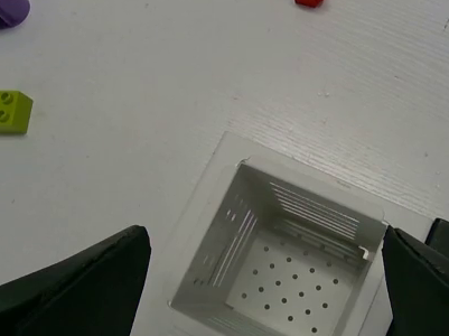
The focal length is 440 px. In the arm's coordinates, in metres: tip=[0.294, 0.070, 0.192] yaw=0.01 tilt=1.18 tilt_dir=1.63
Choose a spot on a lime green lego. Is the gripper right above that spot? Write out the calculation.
Lime green lego: pixel (6, 110)
Where the gripper would land: (298, 280)
Gap right in the picture ≈ -0.244 m
Gap up in the picture ≈ 0.137 m
Picture right, in the arm's axes = (cos(yaw), sin(yaw)) = (cos(0.01), sin(0.01)) = (1.000, 0.010)
Picture up, in the arm's axes = (-sin(yaw), cos(yaw)) = (-0.010, 1.000)
Move = gap right × picture right + gap up × picture up = -0.244 × (1.000, 0.010) + 0.137 × (-0.010, 1.000) = (-0.245, 0.135) m
Goal = tip + move = (0.294, 0.070) + (-0.245, 0.135) = (0.049, 0.205) m
Length of the move = √((-0.245)² + 0.135²) = 0.280 m
Lined up (within 0.02 m)? 0.280 ≥ 0.02, so no
